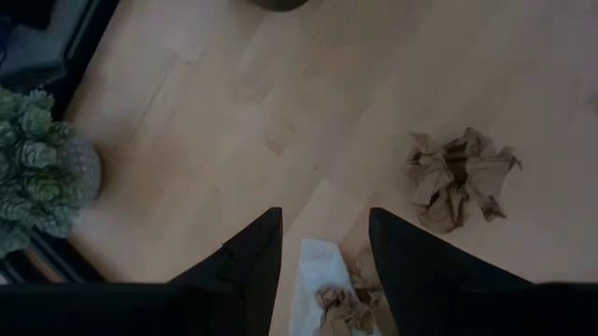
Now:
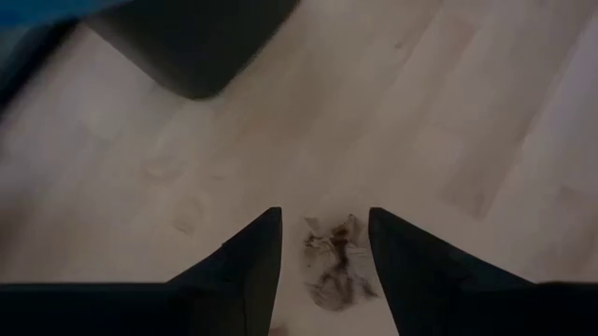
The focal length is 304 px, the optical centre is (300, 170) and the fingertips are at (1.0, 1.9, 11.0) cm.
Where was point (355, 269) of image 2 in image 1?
[478, 186]
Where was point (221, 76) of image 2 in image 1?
out of view
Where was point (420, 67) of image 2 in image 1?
out of view
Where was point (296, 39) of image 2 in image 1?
out of view
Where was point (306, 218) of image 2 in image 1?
[412, 134]
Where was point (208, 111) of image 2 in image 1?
[293, 22]
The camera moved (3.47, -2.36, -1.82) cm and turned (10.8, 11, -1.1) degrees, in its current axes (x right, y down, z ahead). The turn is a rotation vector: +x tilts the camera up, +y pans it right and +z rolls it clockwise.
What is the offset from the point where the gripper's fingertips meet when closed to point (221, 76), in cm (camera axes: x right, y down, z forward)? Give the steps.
Same point in image 1: out of view, so can't triangulate
Depth: about 28.2 cm
Right of the camera: about -7.4 cm
Down from the camera: about -8.9 cm
Offset = (right, down, depth) - fingertips = (-7.4, -8.9, 28.2) - (1.0, 1.9, 11.0) = (-8.4, -10.8, 17.2) cm
Between the fingers? no
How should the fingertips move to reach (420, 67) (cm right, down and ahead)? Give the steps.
Same point in image 1: out of view, so can't triangulate
Depth: about 29.5 cm
Right of the camera: about 11.8 cm
Down from the camera: about -10.1 cm
Offset = (right, down, depth) - fingertips = (11.8, -10.1, 29.5) - (1.0, 1.9, 11.0) = (10.8, -12.0, 18.5) cm
Between the fingers? no
